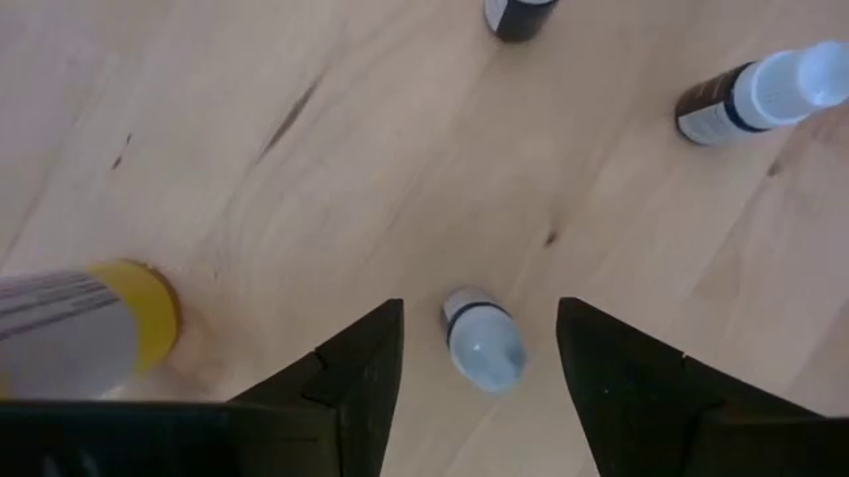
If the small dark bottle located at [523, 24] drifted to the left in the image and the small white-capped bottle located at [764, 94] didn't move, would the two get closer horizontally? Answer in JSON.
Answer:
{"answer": "no"}
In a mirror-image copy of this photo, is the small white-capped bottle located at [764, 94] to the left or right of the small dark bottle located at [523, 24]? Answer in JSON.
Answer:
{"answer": "left"}
